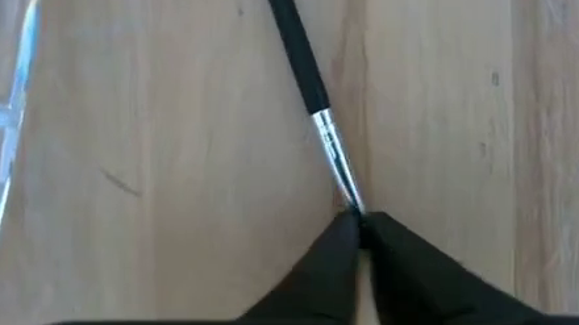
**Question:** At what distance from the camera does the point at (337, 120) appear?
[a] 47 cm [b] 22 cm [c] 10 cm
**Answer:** [c] 10 cm

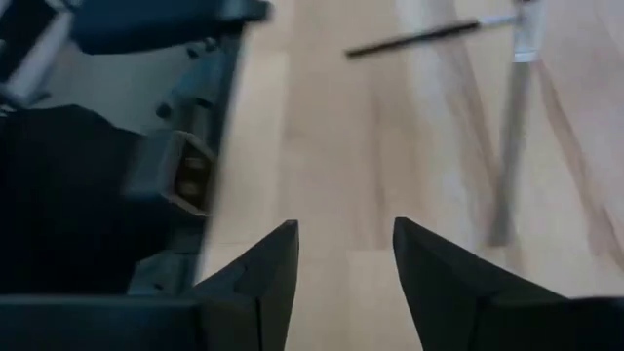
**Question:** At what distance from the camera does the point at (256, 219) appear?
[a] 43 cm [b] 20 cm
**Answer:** [b] 20 cm

